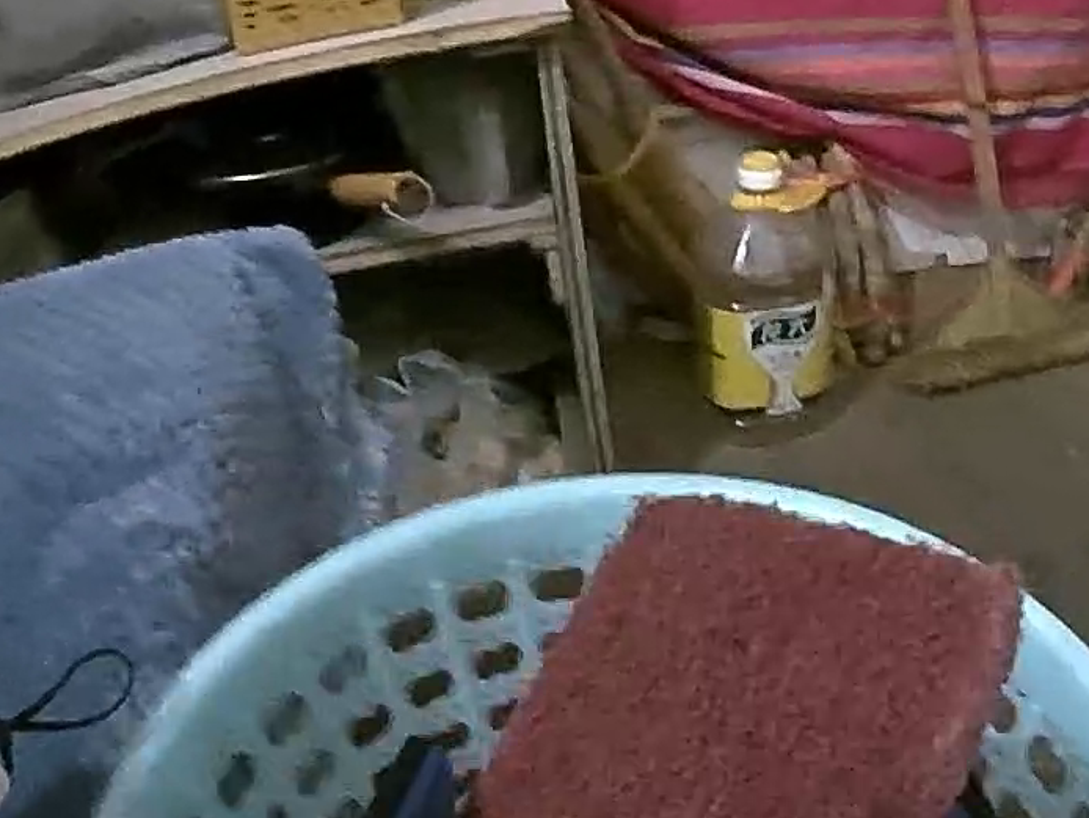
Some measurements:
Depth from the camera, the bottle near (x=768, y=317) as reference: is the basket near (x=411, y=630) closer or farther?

Closer

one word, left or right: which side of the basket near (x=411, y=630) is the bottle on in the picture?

Right

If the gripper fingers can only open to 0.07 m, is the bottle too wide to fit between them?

Yes

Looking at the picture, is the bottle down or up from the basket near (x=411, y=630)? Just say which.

Up

